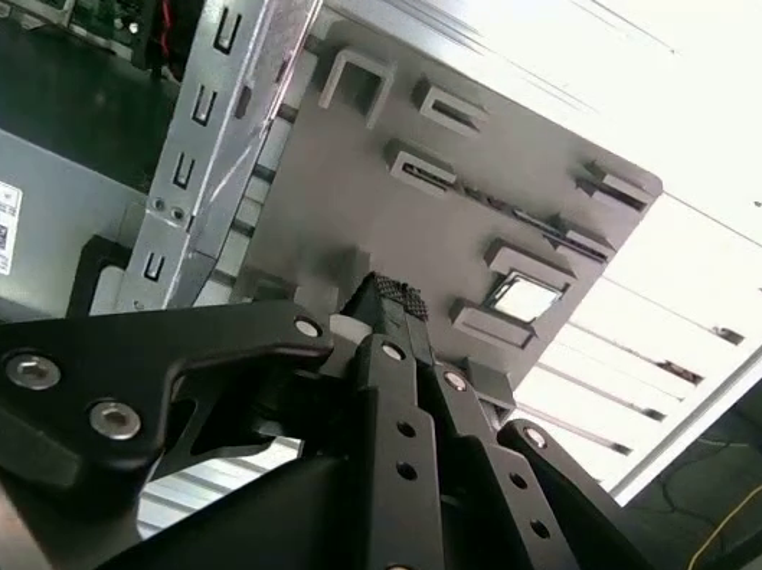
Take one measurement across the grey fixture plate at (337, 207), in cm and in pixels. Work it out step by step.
Actual span ≈ 21.6 cm
Edge pixels: (282, 154), (603, 267)
Apparent span = sqrt((603 - 282)^2 + (267 - 154)^2) = 340 px
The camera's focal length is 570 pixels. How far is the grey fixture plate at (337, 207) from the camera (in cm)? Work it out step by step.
Distance from the camera = focal length * actual span / apparent span = 570 * 21.6 / 340 = 36.2 cm
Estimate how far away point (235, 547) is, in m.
0.07
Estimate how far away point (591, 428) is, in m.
0.45
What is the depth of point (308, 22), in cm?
28.8
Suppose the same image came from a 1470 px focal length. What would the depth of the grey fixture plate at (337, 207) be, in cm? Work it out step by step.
Distance from the camera = focal length * actual span / apparent span = 1470 * 21.6 / 340 = 93.4 cm
